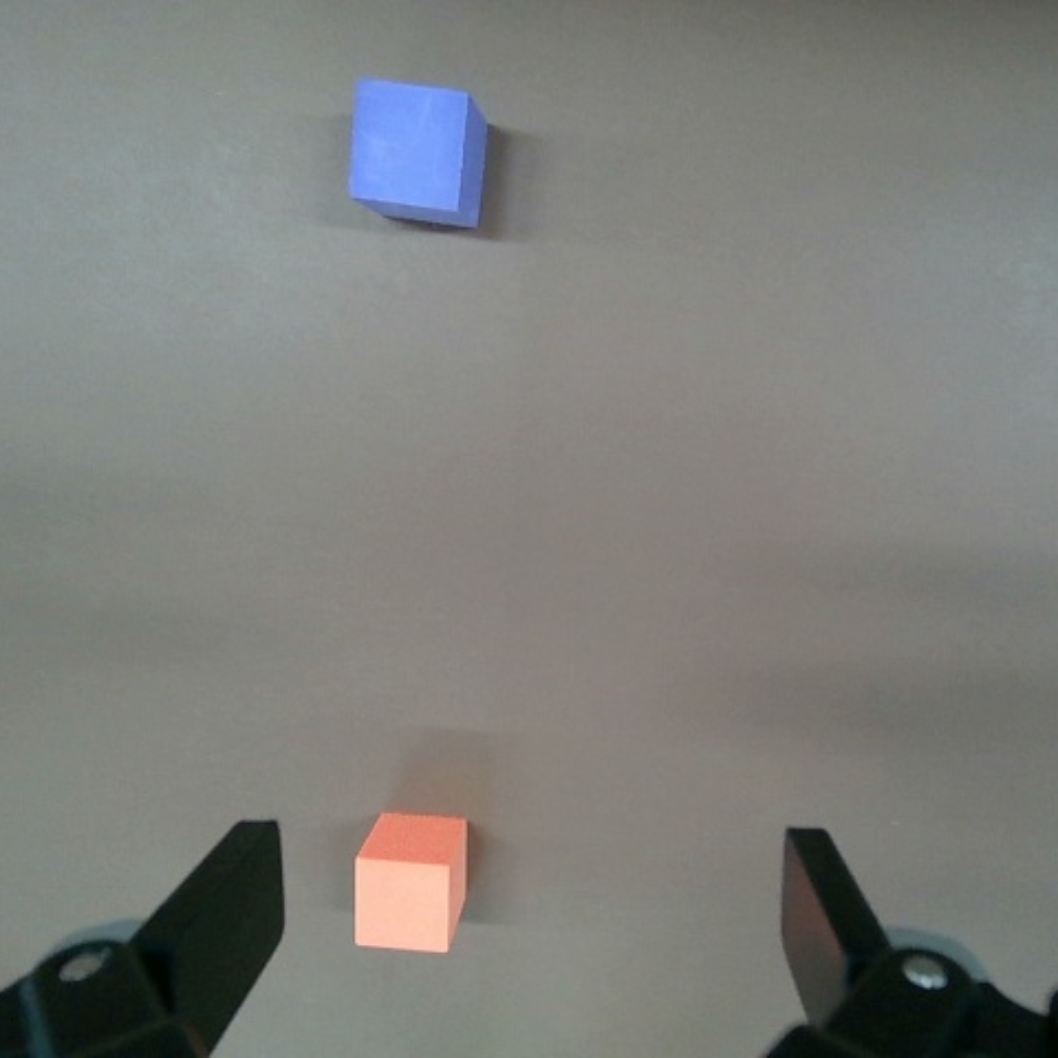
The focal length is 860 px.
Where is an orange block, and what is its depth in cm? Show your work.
Pixel: (411, 860)
Opposite edges: (411, 816), (411, 948)
Span in pixels = 948 - 816 = 132 px
Real span: about 8.2 cm
Distance = focal length * real span / span in pixels = 860 * 8.2 / 132 = 53.4 cm
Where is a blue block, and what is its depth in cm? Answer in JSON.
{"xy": [417, 133], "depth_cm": 43.9}
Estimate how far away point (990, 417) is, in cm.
52.0
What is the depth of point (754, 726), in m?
0.565
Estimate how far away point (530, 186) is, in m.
0.502
